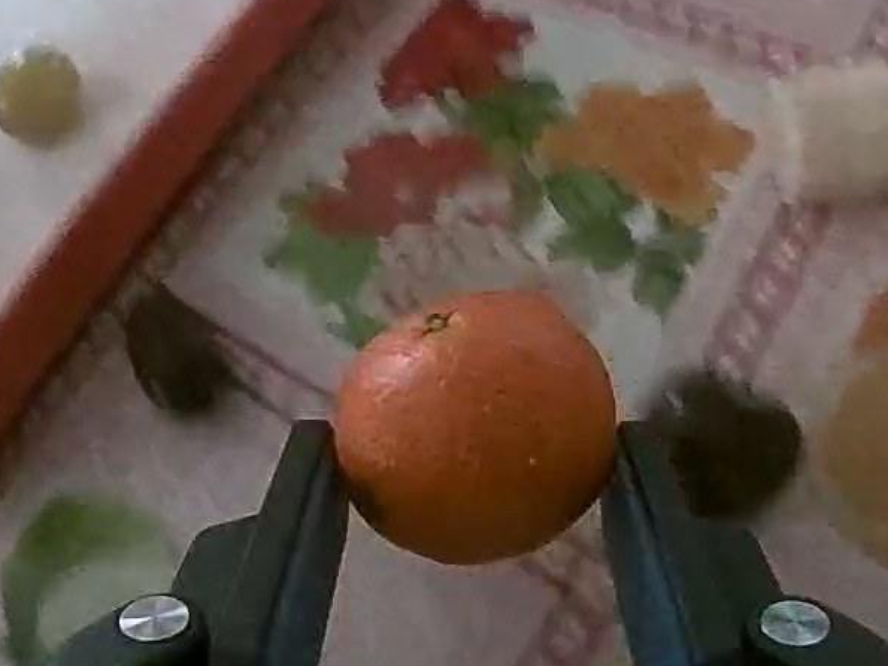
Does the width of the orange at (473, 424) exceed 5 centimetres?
No
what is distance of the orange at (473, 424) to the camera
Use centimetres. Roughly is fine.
10 centimetres
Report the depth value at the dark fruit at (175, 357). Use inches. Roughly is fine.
7 inches
